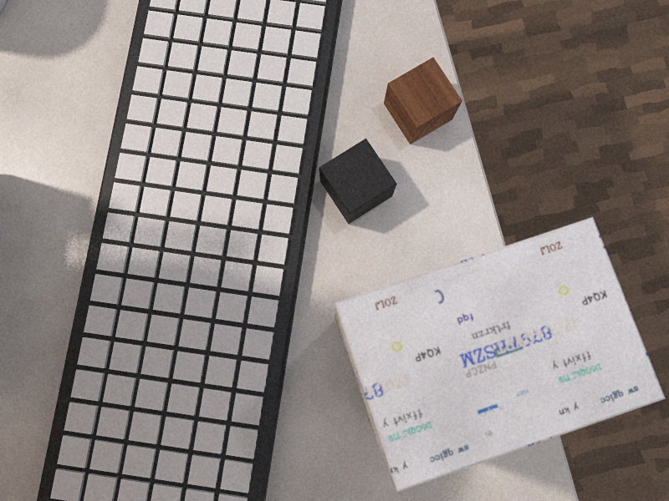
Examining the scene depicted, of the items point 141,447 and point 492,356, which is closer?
point 492,356

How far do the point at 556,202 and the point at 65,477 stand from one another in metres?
0.991

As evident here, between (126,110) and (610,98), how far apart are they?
103.6 cm

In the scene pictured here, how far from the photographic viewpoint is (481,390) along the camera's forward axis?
20.3 cm

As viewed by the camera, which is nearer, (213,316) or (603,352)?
(603,352)

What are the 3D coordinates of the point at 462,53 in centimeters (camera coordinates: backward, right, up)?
(-118.4, 24.3, 37.7)

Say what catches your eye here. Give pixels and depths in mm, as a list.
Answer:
- keyboard (195, 255): 377 mm
- box (495, 353): 205 mm

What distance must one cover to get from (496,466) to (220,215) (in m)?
0.225

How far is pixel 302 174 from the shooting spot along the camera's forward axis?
384mm

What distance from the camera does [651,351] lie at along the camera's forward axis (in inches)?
43.42

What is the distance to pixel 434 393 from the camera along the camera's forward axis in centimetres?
20.3

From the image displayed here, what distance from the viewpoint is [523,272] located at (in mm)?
208

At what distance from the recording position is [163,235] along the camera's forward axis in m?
0.378

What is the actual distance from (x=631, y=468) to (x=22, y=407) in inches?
40.55

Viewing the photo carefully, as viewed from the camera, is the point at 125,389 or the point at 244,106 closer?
the point at 125,389

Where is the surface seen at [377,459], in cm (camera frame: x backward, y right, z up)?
(-37.3, 2.6, -12.6)

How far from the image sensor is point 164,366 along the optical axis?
0.364 m

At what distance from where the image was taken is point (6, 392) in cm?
37.9
